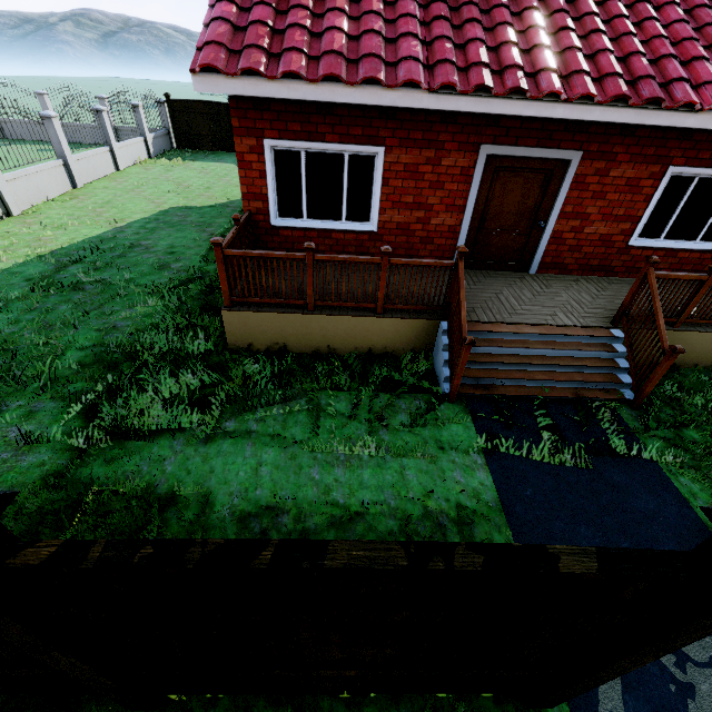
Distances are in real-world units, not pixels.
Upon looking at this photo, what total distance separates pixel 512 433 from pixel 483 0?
701 cm

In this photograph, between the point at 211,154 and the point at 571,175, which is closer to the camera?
the point at 571,175

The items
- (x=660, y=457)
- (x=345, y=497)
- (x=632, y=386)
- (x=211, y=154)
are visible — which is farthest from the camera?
(x=211, y=154)

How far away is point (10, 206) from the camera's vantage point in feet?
34.5

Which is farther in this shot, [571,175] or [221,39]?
[571,175]

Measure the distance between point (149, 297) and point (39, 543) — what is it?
6.97 metres

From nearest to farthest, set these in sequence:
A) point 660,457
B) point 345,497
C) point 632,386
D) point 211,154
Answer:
point 345,497, point 660,457, point 632,386, point 211,154

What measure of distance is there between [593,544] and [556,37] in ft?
23.8

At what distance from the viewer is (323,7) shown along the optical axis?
218 inches

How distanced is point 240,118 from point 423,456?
5.90 metres

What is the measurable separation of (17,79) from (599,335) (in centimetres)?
10886

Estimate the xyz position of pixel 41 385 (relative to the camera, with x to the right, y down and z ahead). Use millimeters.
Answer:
(-4555, 427, 5160)

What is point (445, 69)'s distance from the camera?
502 cm

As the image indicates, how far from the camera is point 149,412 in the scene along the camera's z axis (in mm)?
4805

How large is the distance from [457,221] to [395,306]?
2455 mm

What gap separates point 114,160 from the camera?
15.3m

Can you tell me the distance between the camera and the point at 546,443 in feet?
15.8

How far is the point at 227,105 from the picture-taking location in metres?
19.2

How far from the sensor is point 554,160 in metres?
6.18

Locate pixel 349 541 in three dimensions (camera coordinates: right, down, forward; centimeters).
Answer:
(-2, 69, 133)

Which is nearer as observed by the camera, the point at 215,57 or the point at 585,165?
the point at 215,57

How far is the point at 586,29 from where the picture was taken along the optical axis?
223 inches

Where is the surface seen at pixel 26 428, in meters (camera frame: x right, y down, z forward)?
(-4.21, 0.93, 4.54)
